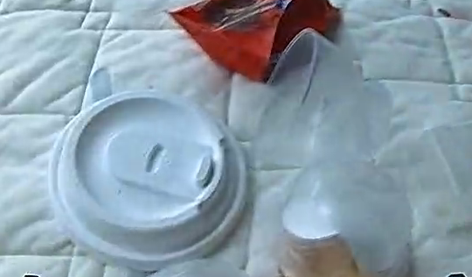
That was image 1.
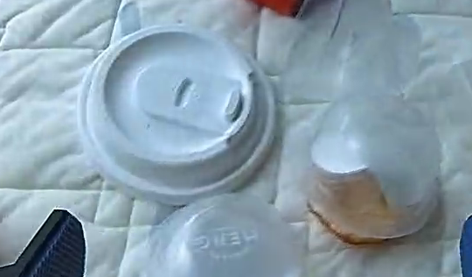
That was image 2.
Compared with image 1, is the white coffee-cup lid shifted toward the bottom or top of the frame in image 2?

Top.

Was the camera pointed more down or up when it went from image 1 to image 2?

Down.

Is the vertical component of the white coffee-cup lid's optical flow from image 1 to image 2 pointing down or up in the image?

Up.

